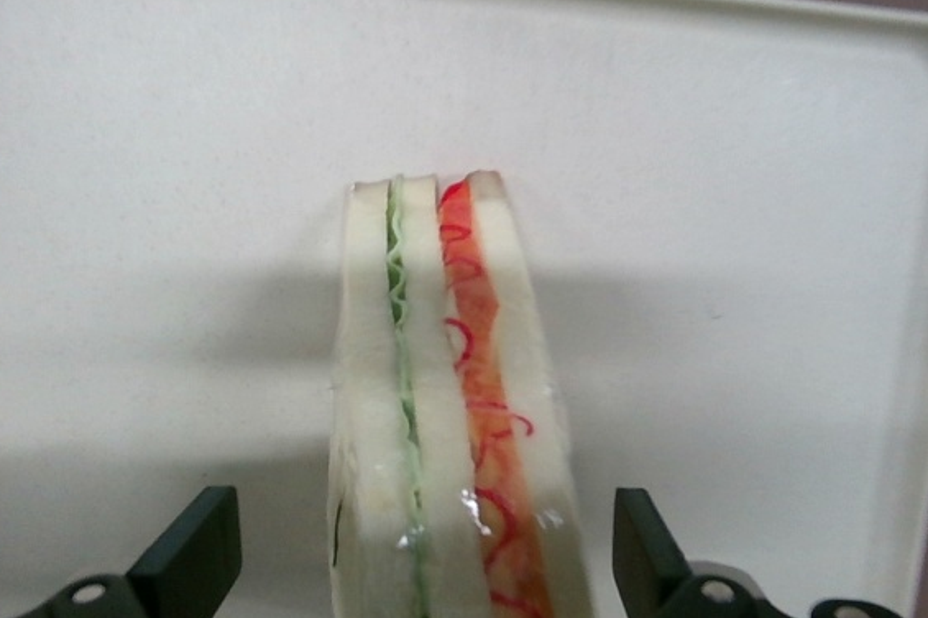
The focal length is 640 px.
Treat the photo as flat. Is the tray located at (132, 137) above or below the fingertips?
above
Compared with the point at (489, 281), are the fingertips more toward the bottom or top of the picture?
bottom
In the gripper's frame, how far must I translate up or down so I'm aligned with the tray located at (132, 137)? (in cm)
9.3 centimeters up
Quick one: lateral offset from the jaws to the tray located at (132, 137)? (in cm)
8.8 centimeters to the left
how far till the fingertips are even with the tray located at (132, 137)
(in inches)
1.4 inches
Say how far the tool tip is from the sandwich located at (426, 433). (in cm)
2.8 centimeters
